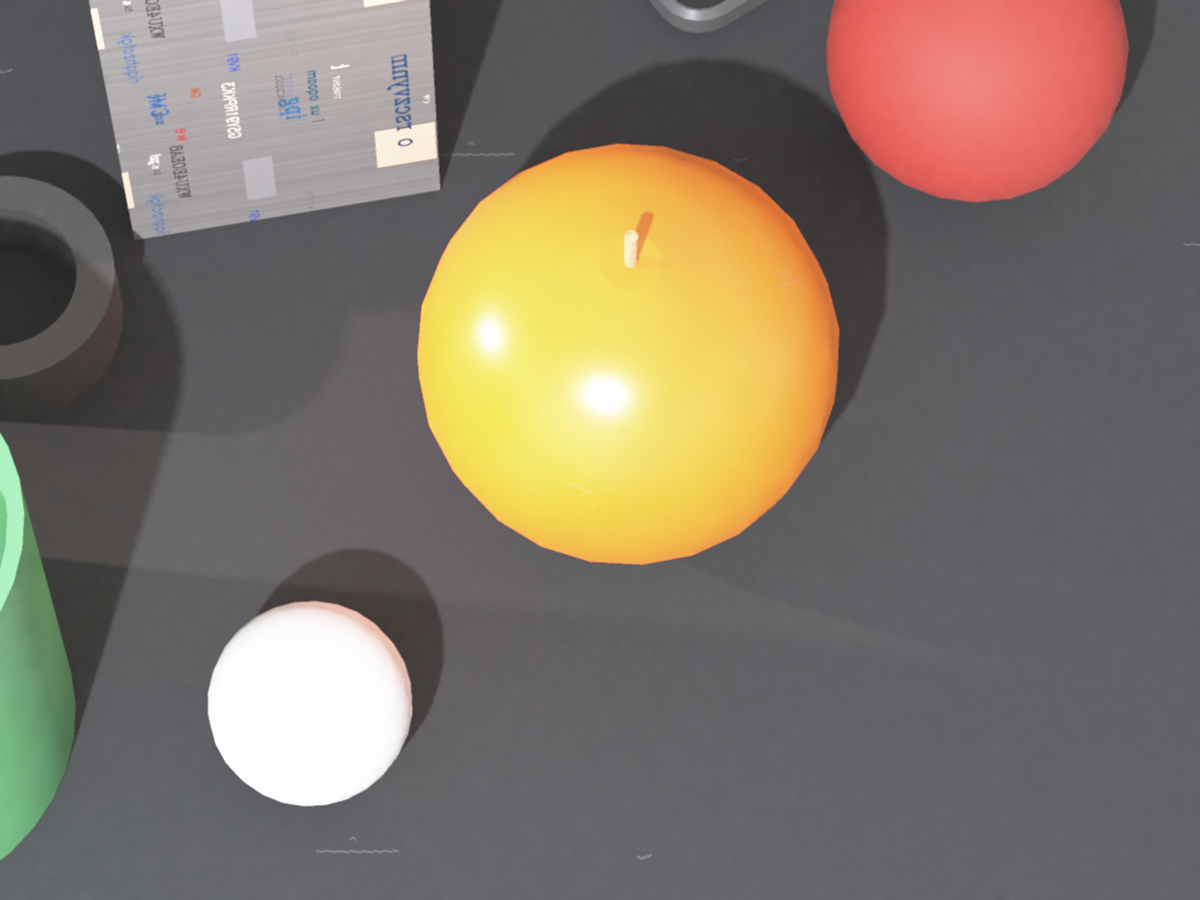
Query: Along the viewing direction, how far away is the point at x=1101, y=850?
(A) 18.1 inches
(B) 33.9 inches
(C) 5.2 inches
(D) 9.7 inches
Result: (B) 33.9 inches
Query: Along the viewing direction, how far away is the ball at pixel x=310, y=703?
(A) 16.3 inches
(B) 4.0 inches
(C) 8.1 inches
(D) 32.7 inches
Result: (D) 32.7 inches
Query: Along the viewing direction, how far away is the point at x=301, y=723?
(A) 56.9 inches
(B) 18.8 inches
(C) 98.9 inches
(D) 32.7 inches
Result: (D) 32.7 inches
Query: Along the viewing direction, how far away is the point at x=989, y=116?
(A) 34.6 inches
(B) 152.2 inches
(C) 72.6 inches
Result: (A) 34.6 inches
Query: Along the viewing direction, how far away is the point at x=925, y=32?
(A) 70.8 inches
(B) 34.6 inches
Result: (B) 34.6 inches
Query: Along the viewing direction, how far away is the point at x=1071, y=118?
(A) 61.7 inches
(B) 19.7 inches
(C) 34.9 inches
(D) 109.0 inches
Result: (C) 34.9 inches
